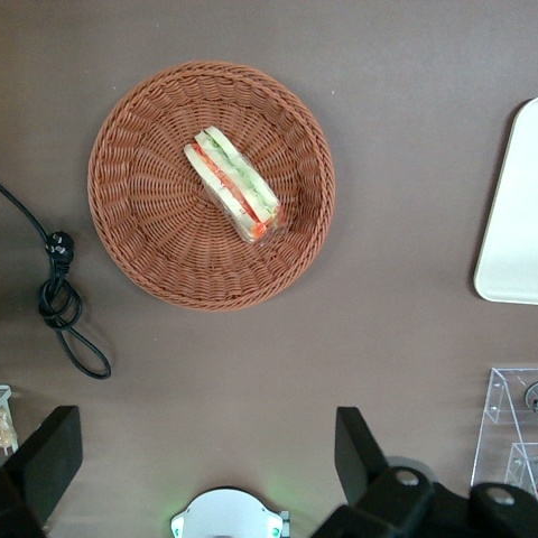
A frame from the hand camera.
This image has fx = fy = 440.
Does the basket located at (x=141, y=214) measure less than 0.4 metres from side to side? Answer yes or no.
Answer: Yes
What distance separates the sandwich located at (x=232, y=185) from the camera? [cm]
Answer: Approx. 47.1 centimetres
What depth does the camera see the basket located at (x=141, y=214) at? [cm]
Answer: Approx. 56.5 centimetres
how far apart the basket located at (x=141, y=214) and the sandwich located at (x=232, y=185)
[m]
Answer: Approx. 0.154 metres
